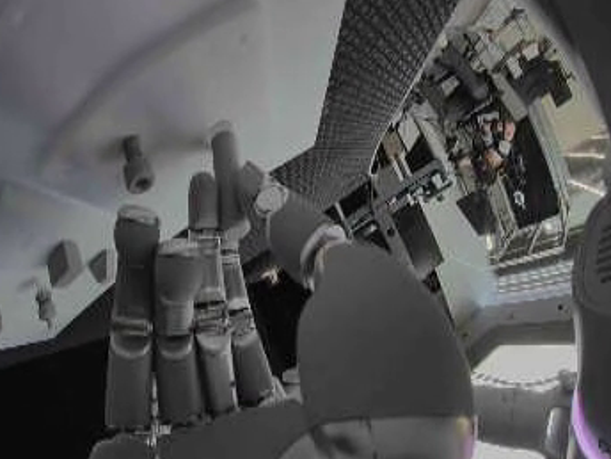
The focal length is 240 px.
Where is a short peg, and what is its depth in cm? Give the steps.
Location: (137, 164)
Edges: (136, 135), (139, 192)
Span in the image = √((139 − 136)² + (192 − 135)²) = 57 px
Physical span ≈ 2.2 cm
Depth = focal length × physical span / span in the image = 240 × 2.2 / 57 = 9.3 cm
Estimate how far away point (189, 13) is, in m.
0.064
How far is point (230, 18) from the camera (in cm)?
7.4
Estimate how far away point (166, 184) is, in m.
0.142
